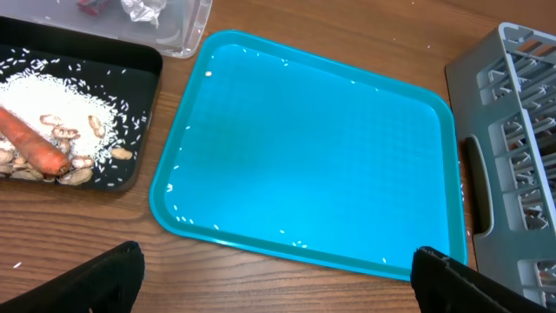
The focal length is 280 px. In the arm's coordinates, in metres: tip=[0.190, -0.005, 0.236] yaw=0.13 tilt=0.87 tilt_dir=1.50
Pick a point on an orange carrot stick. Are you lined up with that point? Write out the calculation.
Orange carrot stick: at (47, 159)
Where the gripper would land, going straight down: (225, 267)
Error right in the picture ≈ -0.187 m
Error up in the picture ≈ 0.097 m
Picture right, in the arm's axes = (cos(yaw), sin(yaw)) = (cos(0.13), sin(0.13)) = (0.992, 0.130)
Picture up, in the arm's axes = (-sin(yaw), cos(yaw)) = (-0.130, 0.992)
Move = error right × picture right + error up × picture up = -0.187 × (0.992, 0.130) + 0.097 × (-0.130, 0.992) = (-0.198, 0.072) m
Goal = tip + move = (0.190, -0.005) + (-0.198, 0.072) = (-0.008, 0.067) m
Length of the move = √((-0.198)² + 0.072²) = 0.211 m
Lined up (within 0.02 m)? 0.211 ≥ 0.02, so no
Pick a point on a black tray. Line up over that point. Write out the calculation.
Black tray: at (102, 55)
Where the gripper would land, going straight down: (225, 267)
Error right in the picture ≈ -0.176 m
Error up in the picture ≈ 0.248 m
Picture right, in the arm's axes = (cos(yaw), sin(yaw)) = (cos(0.13), sin(0.13)) = (0.992, 0.130)
Picture up, in the arm's axes = (-sin(yaw), cos(yaw)) = (-0.130, 0.992)
Move = error right × picture right + error up × picture up = -0.176 × (0.992, 0.130) + 0.248 × (-0.130, 0.992) = (-0.207, 0.223) m
Goal = tip + move = (0.190, -0.005) + (-0.207, 0.223) = (-0.017, 0.218) m
Length of the move = √((-0.207)² + 0.223²) = 0.304 m
Lined up before the move (within 0.02 m)? 0.304 ≥ 0.02, so no
